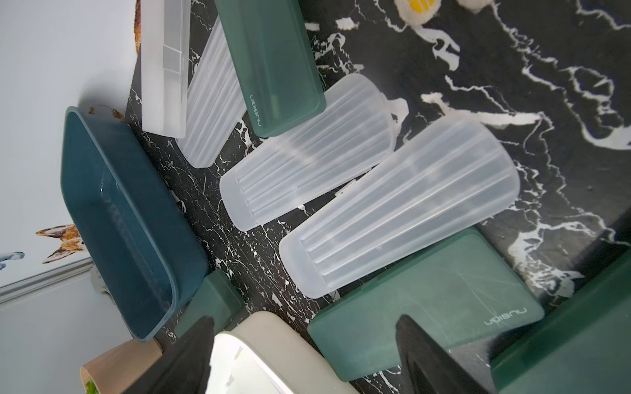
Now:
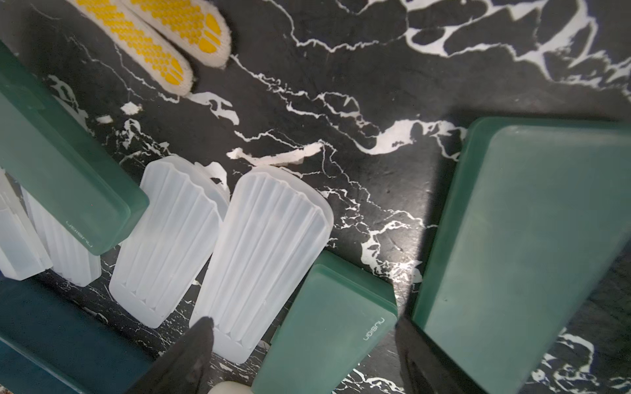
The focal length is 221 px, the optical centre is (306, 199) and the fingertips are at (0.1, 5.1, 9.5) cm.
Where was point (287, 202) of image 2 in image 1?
[466, 162]
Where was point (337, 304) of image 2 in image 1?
[470, 276]
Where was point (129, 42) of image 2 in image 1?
out of view
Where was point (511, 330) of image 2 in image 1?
out of view
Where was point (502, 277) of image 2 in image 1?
out of view
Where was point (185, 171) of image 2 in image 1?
[372, 97]
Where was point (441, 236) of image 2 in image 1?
out of view
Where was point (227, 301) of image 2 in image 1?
[331, 236]
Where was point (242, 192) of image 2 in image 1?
[426, 136]
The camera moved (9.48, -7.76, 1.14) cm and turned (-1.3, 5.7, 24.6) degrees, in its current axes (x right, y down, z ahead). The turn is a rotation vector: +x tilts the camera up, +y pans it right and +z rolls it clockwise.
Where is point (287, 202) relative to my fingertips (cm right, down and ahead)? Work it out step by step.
Same point in image 1: (466, 162)
Lens distortion: small
Without the rotation = (466, 162) rotated by (1.3, -5.7, -24.6) degrees = (408, 104)
Parallax in x = 408 - 287 = 121 px
Pixels from centre = 408 - 306 = 102 px
Depth = (focal length * move right - pixels from centre * move ahead) / parallax = (221 * 9.48 - 102 * 1.14) / 121 = (2095.08 - 116.28) / 121 = 1978.8 / 121 = 16.4 cm
Right of the camera = (x - centre x) * depth / focal length = (287 - 306) * 16.4 / 221 = -1.4 cm
Down from the camera = (y - centre y) * depth / focal length = (202 - 199) * 16.4 / 221 = 0.2 cm
From the fingertips = (right, down, depth) - fingertips = (-1.4, 0.2, 16.4) - (0.1, 5.1, 9.5) = (-1.5, -4.9, 6.9) cm
Is that point where the fingertips would close? no
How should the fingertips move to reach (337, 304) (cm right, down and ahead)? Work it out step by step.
Same point in image 1: (470, 276)
Lens distortion: small
Without the rotation = (470, 276) rotated by (1.3, -5.7, -24.6) degrees = (453, 200)
Parallax in x = 453 - 337 = 116 px
Pixels from centre = 453 - 306 = 147 px
Depth = (focal length * move right - pixels from centre * move ahead) / parallax = (221 * 9.48 - 147 * 1.14) / 116 = (2095.08 - 167.58) / 116 = 1927.5 / 116 = 16.6 cm
Right of the camera ~ 2.3 cm
Down from the camera ~ 7.4 cm
From the fingertips = (right, down, depth) - fingertips = (2.3, 7.4, 16.6) - (0.1, 5.1, 9.5) = (2.2, 2.3, 7.1) cm
Is that point where the fingertips would close? no
